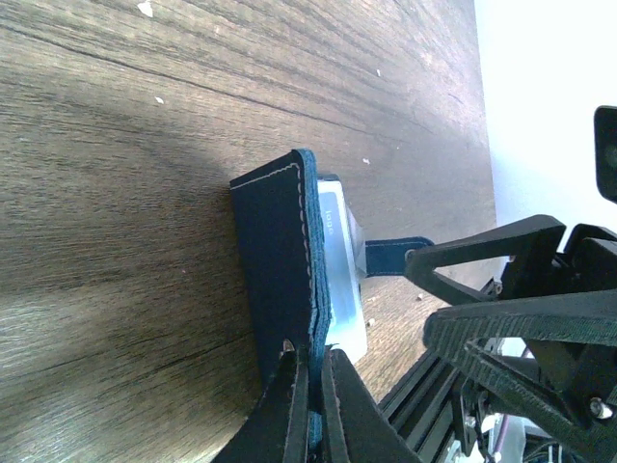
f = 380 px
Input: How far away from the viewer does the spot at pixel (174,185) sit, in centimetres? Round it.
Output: I'd say 13 centimetres.
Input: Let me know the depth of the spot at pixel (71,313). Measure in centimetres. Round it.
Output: About 10 centimetres.
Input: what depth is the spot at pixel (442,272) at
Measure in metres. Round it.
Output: Depth: 0.37 metres.
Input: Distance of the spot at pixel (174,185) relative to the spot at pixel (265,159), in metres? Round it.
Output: Close to 0.05 metres.
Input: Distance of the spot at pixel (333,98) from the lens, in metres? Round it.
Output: Looks like 0.22 metres.
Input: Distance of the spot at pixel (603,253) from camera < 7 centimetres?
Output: no
